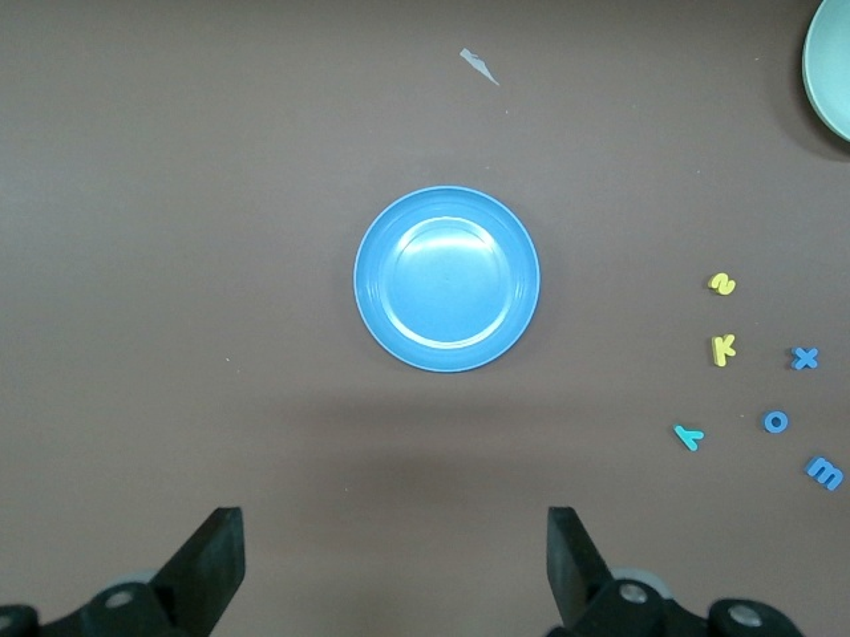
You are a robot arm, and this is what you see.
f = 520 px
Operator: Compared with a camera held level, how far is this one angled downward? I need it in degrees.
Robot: 86 deg.
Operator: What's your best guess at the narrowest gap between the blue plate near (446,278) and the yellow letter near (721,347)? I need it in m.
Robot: 0.202 m.
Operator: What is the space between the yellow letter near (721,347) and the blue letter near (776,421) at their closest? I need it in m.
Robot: 0.074 m.
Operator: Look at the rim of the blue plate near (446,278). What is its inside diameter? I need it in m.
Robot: 0.183 m.
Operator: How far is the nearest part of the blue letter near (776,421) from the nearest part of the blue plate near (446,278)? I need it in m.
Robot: 0.287 m.
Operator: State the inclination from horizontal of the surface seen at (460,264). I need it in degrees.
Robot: 1 deg.
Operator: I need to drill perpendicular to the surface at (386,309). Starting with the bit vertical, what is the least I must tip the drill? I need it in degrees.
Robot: 20 deg.
